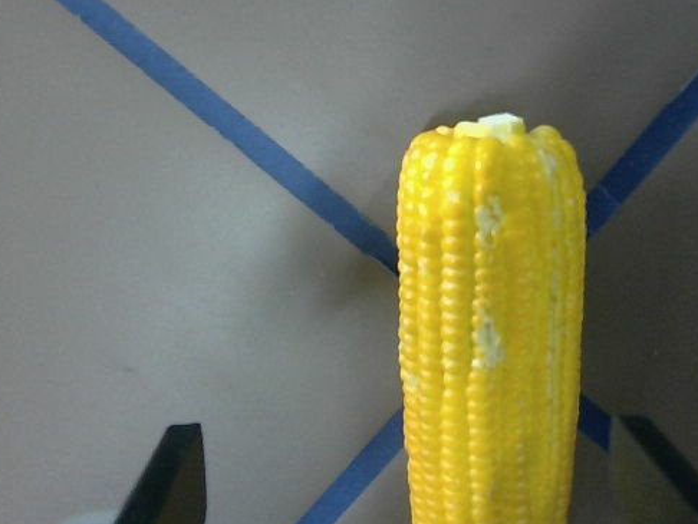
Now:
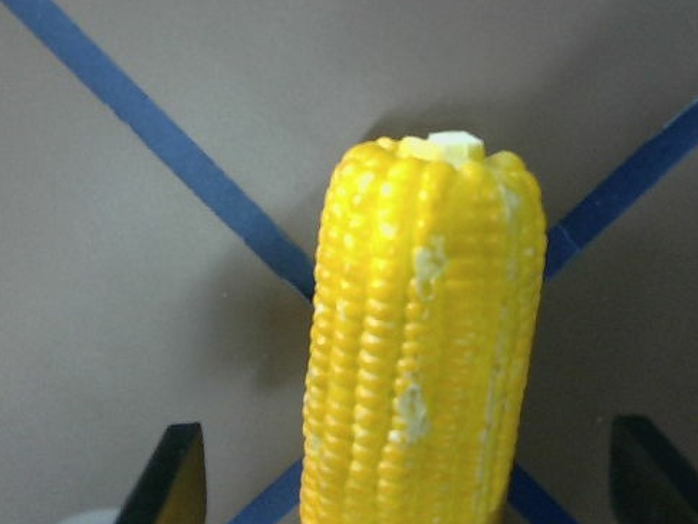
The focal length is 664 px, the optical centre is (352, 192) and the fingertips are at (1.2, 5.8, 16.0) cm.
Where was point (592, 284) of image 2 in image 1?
[633, 233]
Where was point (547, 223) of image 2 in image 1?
[585, 180]
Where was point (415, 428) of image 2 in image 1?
[492, 355]
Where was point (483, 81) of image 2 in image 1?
[518, 70]
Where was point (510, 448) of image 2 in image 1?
[575, 371]
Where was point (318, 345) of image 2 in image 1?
[406, 299]
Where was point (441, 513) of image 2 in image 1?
[522, 425]
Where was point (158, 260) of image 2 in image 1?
[265, 250]
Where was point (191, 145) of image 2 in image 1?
[283, 152]
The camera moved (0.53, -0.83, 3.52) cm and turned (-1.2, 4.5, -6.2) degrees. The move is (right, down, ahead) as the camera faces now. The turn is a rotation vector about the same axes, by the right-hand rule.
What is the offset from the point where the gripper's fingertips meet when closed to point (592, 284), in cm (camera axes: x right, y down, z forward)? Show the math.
In image 1: (633, 233)
Lens distortion: small
With the camera's turn undone = (633, 233) rotated by (1.2, -4.5, 6.2) degrees = (568, 245)
Disparity in y = 245 − 284 = -39 px
Pixels from centre = 245 − 192 = 53 px
Depth = (focal length × move down − pixels from centre × move ahead) / disparity = (664 × (-0.83) − 53 × 3.52) / (-39) = (-551.12 − 186.56) / (-39) = -737.68 / (-39) = 18.9 cm
Right of the camera = (x − centre x) × depth / focal length = (592 − 352) × 18.9 / 664 = 6.8 cm
Down from the camera = (y − centre y) × depth / focal length = (284 − 192) × 18.9 / 664 = 2.6 cm
From the fingertips = (right, down, depth) − fingertips = (6.8, 2.6, 18.9) − (1.2, 5.8, 16.0) = (5.6, -3.2, 2.9) cm
Between the fingers? no
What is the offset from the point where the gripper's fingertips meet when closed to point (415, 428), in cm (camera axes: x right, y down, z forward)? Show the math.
In image 1: (492, 355)
Lens distortion: small
With the camera's turn undone = (492, 355) rotated by (1.2, -4.5, 6.2) degrees = (421, 350)
Disparity in y = 350 − 428 = -78 px
Pixels from centre = 350 − 192 = 158 px
Depth = (focal length × move down − pixels from centre × move ahead) / disparity = (664 × (-0.83) − 158 × 3.52) / (-78) = (-551.12 − 556.16) / (-78) = -1107.28 / (-78) = 14.2 cm
Right of the camera = (x − centre x) × depth / focal length = (415 − 352) × 14.2 / 664 = 1.3 cm
Down from the camera = (y − centre y) × depth / focal length = (428 − 192) × 14.2 / 664 = 5.0 cm
From the fingertips = (right, down, depth) − fingertips = (1.3, 5.0, 14.2) − (1.2, 5.8, 16.0) = (0.1, -0.8, -1.8) cm
Between the fingers? yes
